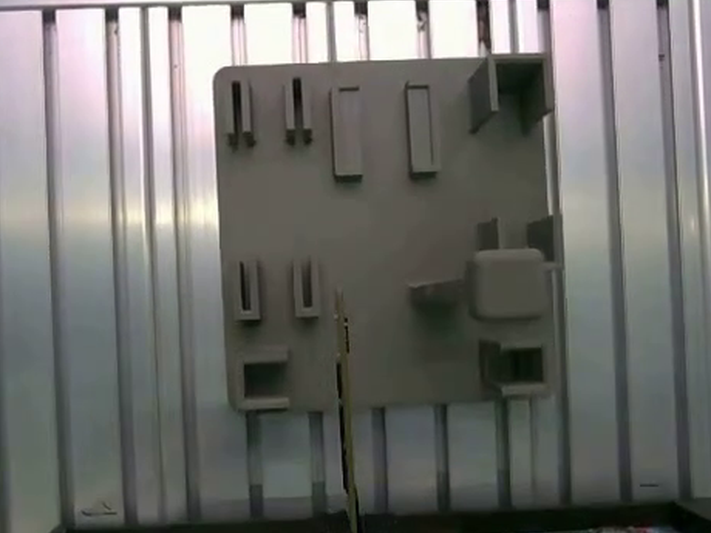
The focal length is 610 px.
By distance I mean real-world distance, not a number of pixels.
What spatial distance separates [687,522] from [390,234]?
9.72 inches

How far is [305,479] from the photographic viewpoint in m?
0.379

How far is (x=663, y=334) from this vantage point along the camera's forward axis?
0.406m

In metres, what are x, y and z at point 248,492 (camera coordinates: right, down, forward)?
(-0.068, 0.143, 0.375)

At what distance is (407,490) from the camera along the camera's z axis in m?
0.383

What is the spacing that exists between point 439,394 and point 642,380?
5.28 inches

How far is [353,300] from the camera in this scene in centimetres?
38.2

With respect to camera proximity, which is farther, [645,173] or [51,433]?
[645,173]

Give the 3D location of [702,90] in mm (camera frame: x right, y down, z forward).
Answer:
(228, -115, 421)

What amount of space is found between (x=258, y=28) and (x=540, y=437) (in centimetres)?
31.9

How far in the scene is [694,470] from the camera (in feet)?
1.310

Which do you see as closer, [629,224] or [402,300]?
[402,300]

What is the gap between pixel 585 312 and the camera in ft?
1.319

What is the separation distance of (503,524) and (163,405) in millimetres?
223

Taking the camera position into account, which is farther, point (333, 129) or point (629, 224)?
point (629, 224)

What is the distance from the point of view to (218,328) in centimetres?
38.1

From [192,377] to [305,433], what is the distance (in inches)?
3.14

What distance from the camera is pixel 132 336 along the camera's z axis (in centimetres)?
37.7

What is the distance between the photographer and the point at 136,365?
1.231ft

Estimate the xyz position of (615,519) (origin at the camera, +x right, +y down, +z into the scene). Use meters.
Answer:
(0.159, 0.155, 0.372)
